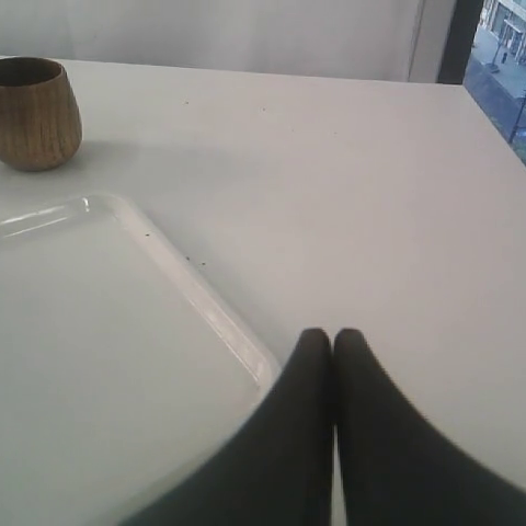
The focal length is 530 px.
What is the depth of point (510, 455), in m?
0.252
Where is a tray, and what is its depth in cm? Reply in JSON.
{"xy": [114, 367], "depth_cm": 26.5}
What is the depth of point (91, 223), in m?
0.356
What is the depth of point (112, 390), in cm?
25.4
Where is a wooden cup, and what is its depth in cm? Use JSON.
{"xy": [26, 106], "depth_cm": 36.0}
